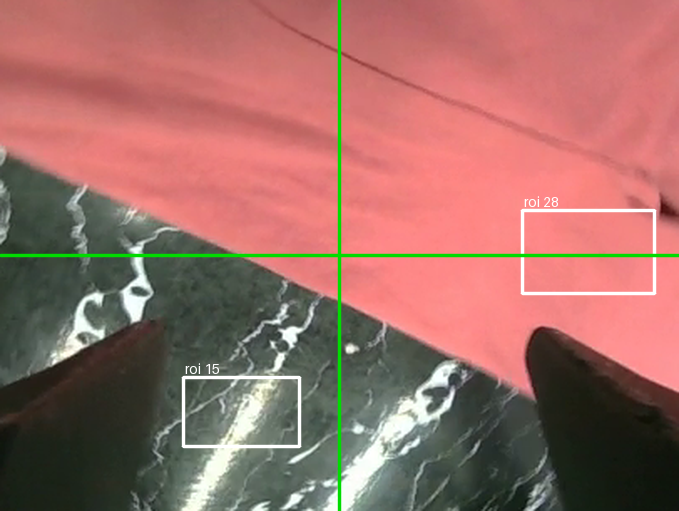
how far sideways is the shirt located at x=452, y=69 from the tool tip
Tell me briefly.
35mm to the right, more or less.
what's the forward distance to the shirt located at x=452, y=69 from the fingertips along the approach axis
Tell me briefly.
That'd be 114mm.
